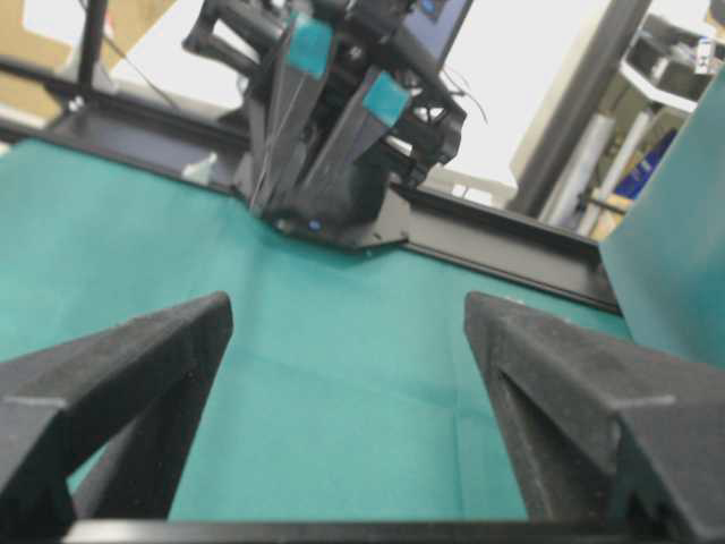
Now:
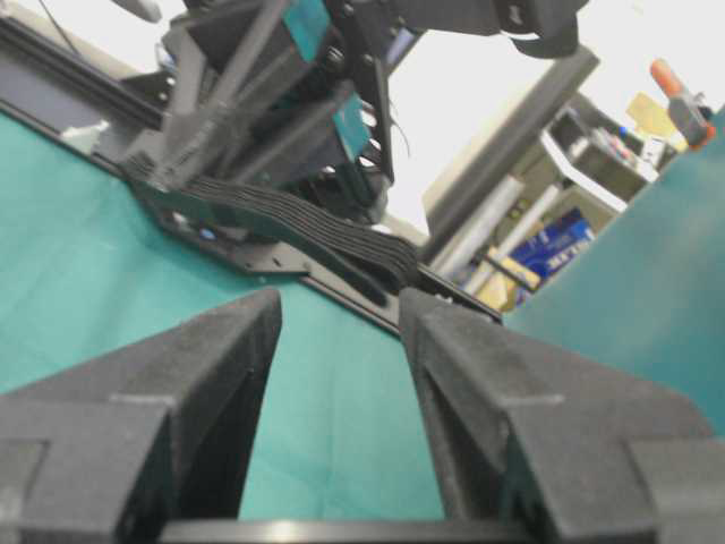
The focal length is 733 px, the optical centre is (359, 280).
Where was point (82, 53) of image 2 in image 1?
[180, 106]
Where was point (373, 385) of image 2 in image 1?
hidden
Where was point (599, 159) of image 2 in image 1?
[684, 74]
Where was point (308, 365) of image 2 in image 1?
[422, 314]
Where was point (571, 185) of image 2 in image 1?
[661, 107]
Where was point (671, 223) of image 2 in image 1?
out of view
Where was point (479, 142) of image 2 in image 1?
[559, 89]
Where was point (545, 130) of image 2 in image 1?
[623, 61]
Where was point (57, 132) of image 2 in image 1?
[178, 172]
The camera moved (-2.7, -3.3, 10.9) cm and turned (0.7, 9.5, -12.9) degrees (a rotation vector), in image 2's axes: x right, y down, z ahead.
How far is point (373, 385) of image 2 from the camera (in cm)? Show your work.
In image 1: hidden, so can't triangulate
Depth ≈ 70.2 cm
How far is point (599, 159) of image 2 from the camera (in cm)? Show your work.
In image 1: (684, 74)
Lens distortion: small
Without the rotation = (684, 74) rotated by (-0.7, -9.5, 12.9) degrees = (581, 155)
Disparity in x = 581 - 599 = -18 px
Pixels from centre = 581 - 359 = 222 px
Depth = (focal length × move right - pixels from centre × move ahead) / disparity = (733 × (-2.7) - 222 × 10.9) / (-18) = (-1979.1 - 2419.8) / (-18) = -4398.9 / (-18) = 244.4 cm
